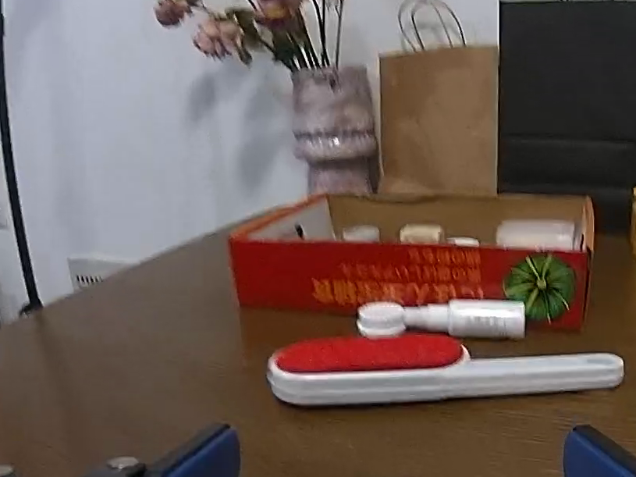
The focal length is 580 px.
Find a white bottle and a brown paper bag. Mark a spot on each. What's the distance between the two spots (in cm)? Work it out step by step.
White bottle: at (465, 318), depth ≈ 45.3 cm
Brown paper bag: at (439, 93), depth ≈ 84.6 cm
Difference across the image ≈ 32.4 cm
Depth difference = 84.6 − 45.3 = 39.3 cm
Straight-line distance = √(difference across the image² + depth difference²) = √(32.4² + 39.3²) = 50.9 cm
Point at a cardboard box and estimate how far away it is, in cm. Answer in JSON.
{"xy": [292, 262], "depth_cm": 51.8}
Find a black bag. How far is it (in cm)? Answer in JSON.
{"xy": [587, 72], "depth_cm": 70.9}
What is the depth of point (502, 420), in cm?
34.8
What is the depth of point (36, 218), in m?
1.441
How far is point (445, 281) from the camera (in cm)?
48.1
